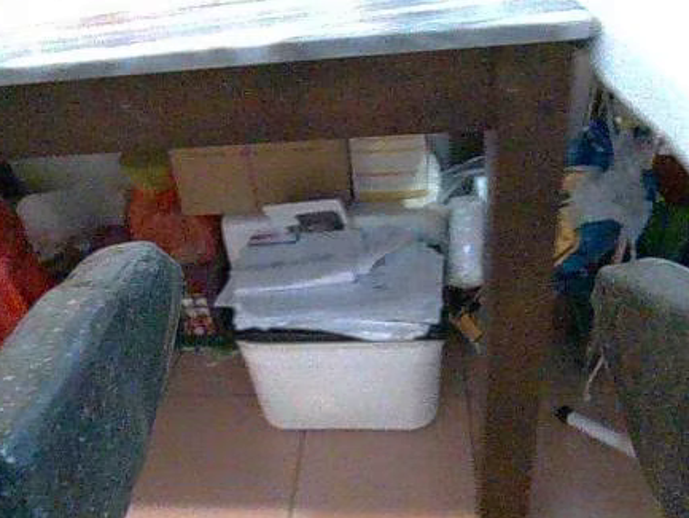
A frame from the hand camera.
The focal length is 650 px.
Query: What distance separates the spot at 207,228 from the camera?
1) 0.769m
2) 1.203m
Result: 2
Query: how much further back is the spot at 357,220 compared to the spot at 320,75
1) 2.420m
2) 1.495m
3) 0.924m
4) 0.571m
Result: 4
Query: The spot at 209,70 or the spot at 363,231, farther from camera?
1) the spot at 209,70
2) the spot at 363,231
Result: 2
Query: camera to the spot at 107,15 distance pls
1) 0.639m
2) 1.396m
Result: 1
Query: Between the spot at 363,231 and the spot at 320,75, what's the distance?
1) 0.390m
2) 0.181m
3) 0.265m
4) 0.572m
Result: 4
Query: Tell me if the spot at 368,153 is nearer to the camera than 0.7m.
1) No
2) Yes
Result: 1
